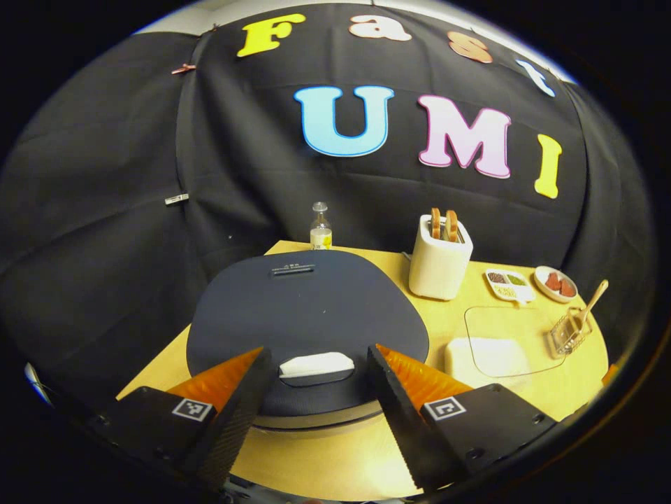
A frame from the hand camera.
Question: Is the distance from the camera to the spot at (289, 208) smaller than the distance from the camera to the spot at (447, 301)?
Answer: No

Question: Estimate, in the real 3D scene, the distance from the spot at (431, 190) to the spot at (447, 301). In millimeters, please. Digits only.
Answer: 421

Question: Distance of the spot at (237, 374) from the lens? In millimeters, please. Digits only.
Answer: 104

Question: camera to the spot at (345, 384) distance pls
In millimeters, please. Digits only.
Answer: 135

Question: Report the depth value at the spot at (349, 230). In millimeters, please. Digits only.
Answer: 801

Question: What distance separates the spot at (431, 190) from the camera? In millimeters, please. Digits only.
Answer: 680

